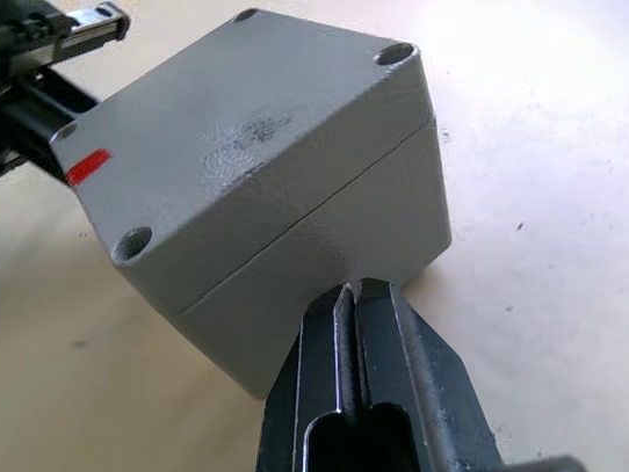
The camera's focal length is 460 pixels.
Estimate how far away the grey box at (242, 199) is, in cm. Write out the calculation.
Real size ≈ 6.7 cm
Endpoints: (134, 285), (419, 60)
Size in pixels = √((419 - 134)² + (285 - 60)²) = 363 px
Depth = focal length × real size / size in pixels = 460 × 6.7 / 363 = 8.5 cm
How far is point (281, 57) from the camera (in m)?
0.11
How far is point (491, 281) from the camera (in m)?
0.12
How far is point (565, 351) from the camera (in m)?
0.11
